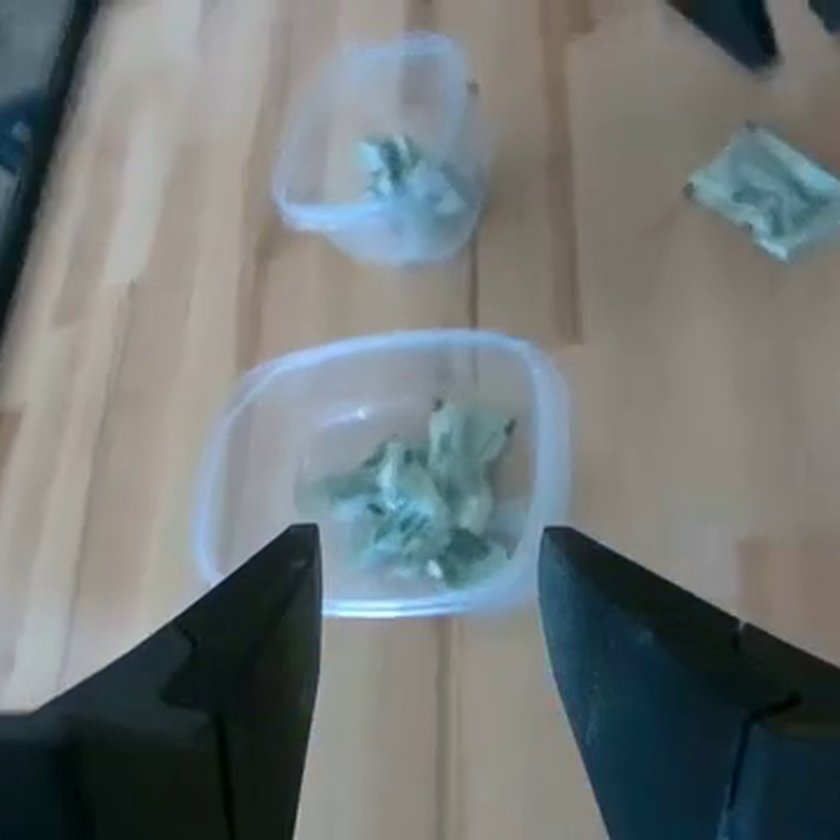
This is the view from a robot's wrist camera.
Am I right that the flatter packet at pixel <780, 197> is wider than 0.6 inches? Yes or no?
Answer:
Yes
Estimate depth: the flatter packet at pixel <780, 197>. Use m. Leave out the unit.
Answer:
0.257
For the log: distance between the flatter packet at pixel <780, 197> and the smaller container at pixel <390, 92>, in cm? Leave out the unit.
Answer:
21.3
